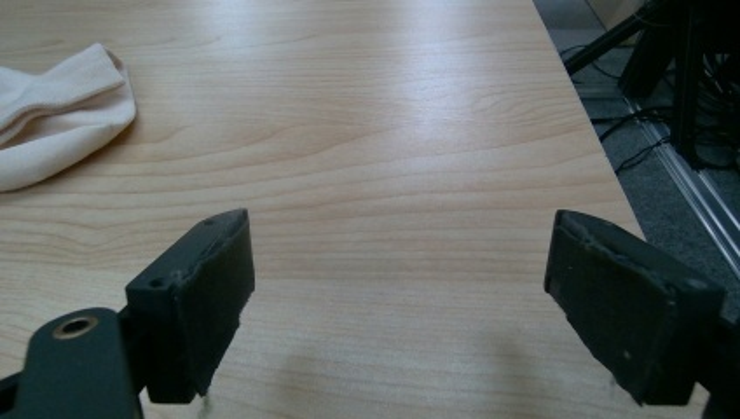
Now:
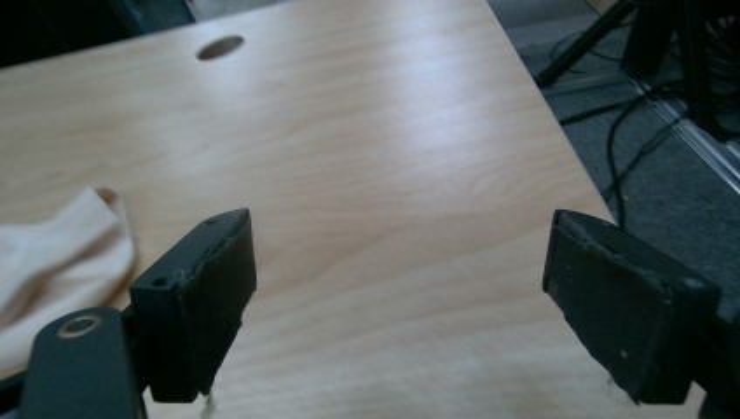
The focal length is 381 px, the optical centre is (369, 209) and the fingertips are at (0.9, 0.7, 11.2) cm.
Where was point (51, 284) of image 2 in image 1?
[47, 124]
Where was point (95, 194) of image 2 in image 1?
[102, 49]
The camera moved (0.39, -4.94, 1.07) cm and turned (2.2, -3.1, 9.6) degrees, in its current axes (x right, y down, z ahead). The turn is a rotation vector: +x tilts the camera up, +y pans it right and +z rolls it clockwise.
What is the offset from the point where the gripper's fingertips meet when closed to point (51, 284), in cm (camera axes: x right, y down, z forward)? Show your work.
Same point in image 1: (47, 124)
Lens distortion: small
Corrected for the turn = (47, 124) rotated by (-2.2, 3.1, -9.6) degrees = (74, 193)
Parallax in y = 193 - 284 = -91 px
Pixels from centre = 193 - 209 = -16 px
Depth = (focal length · move down - pixels from centre · move ahead) / parallax = (381 · (-4.94) - (-16) · 1.07) / (-91) = (-1882.14 - (-17.12)) / (-91) = -1865.02 / (-91) = 20.5 cm
Right of the camera ≈ -17.3 cm
Down from the camera ≈ 4.1 cm
From the fingertips = (right, down, depth) - fingertips = (-17.3, 4.1, 20.5) - (0.9, 0.7, 11.2) = (-18.2, 3.4, 9.3) cm
Would the fingertips close on that exact spot? no
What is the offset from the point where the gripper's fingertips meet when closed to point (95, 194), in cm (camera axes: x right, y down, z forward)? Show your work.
Same point in image 1: (102, 49)
Lens distortion: small
Corrected for the turn = (102, 49) rotated by (-2.2, 3.1, -9.6) degrees = (114, 114)
Parallax in y = 114 - 194 = -80 px
Pixels from centre = 114 - 209 = -95 px
Depth = (focal length · move down - pixels from centre · move ahead) / parallax = (381 · (-4.94) - (-95) · 1.07) / (-80) = (-1882.14 - (-101.65)) / (-80) = -1780.49 / (-80) = 22.3 cm
Right of the camera ≈ -16.3 cm
Down from the camera ≈ -0.8 cm
From the fingertips = (right, down, depth) - fingertips = (-16.3, -0.8, 22.3) - (0.9, 0.7, 11.2) = (-17.2, -1.5, 11.1) cm
Would the fingertips close on that exact spot? no
